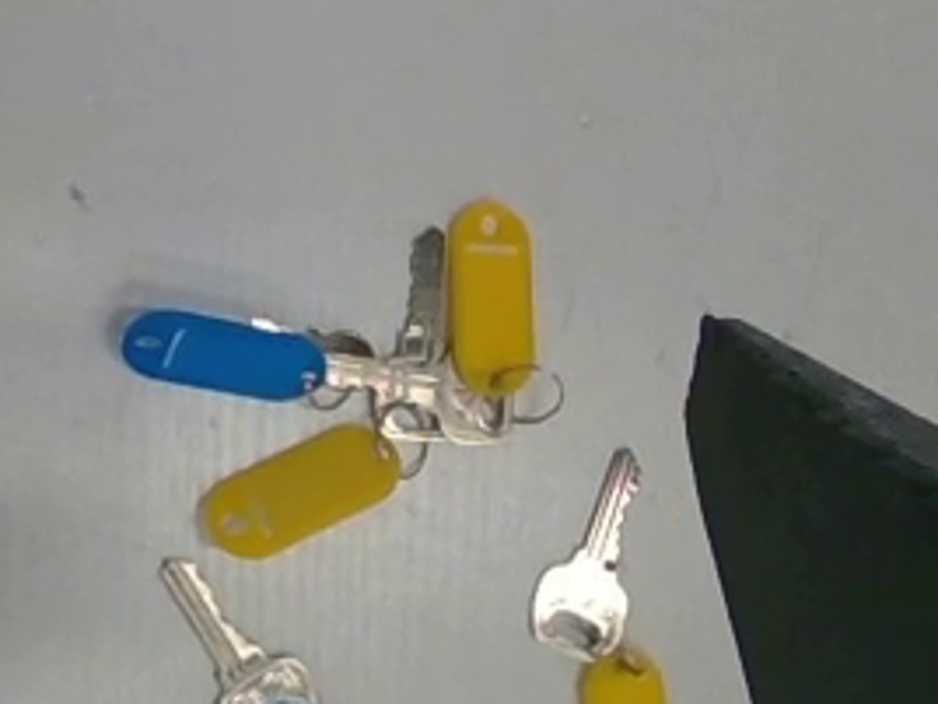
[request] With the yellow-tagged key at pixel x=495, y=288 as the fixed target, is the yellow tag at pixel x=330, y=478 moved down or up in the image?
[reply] Up.
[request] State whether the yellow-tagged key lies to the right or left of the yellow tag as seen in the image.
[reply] Right.
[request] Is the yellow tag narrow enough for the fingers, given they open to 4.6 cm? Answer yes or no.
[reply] Yes.
